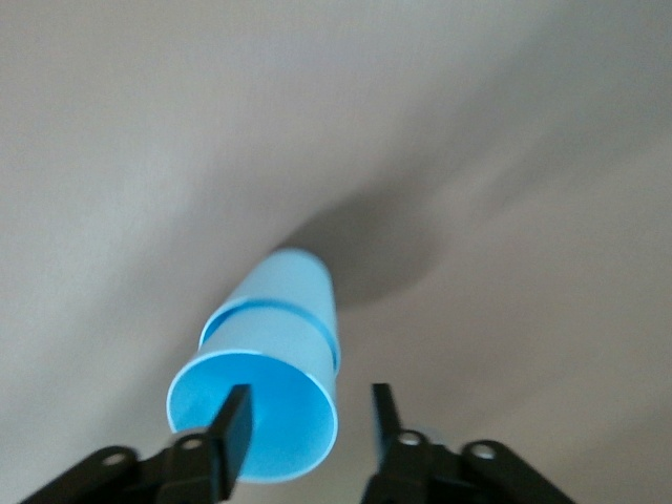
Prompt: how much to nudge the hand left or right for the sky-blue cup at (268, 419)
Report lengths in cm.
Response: left by 2.1 cm

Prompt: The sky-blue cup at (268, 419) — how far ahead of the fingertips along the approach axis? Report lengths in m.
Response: about 0.020 m

